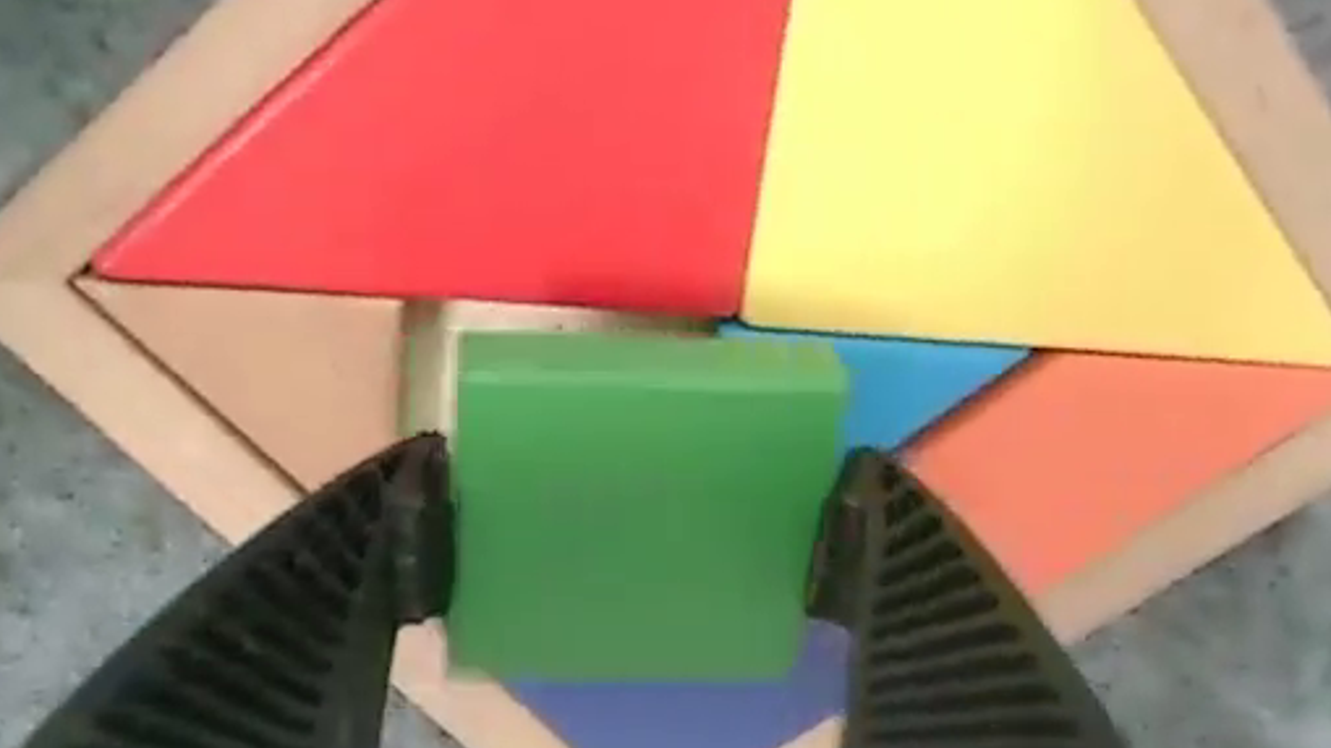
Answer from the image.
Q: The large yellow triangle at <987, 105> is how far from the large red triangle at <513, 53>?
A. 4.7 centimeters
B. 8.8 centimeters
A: A
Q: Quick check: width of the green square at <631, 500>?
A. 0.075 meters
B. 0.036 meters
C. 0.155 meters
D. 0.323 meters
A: B
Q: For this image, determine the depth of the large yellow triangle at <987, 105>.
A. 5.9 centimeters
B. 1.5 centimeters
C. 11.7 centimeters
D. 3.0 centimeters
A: C
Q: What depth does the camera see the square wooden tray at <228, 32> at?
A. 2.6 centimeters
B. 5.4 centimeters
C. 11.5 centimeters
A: C
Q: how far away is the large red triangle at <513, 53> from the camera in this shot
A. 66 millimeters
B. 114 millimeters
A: B
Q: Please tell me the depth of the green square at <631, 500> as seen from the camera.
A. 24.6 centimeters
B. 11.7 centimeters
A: B
